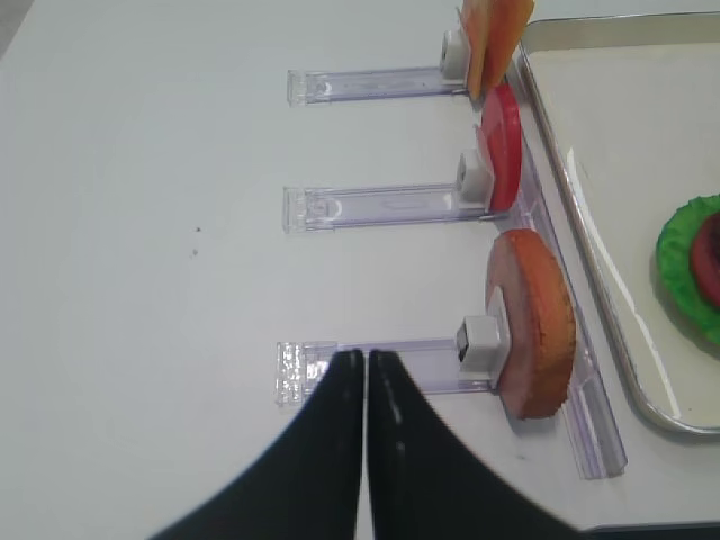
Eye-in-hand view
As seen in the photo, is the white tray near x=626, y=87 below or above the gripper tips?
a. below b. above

b

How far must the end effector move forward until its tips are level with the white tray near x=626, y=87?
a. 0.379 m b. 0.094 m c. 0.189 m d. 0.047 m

a

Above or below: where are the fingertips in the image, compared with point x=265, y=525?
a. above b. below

a

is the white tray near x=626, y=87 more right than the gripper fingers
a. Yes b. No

a

